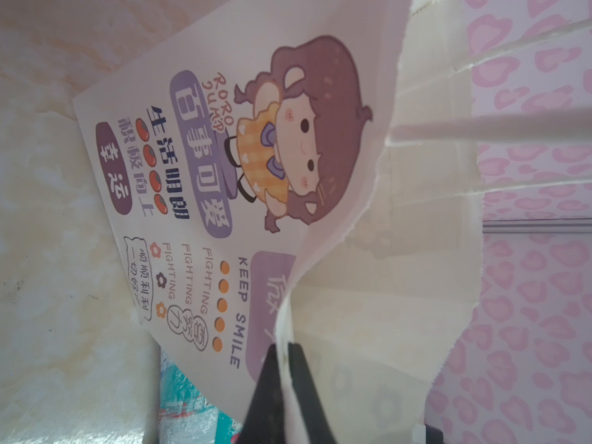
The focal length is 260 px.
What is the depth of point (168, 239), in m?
0.188
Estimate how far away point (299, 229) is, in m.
0.105
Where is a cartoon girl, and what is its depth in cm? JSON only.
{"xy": [299, 141], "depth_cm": 10.0}
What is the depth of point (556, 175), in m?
0.590
